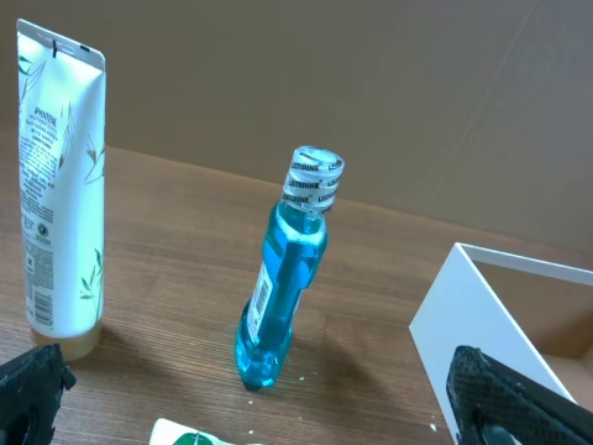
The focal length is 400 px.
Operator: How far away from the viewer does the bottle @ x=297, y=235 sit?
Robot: 23.8 cm or so.
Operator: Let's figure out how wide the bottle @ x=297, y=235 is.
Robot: Close to 3.3 cm.
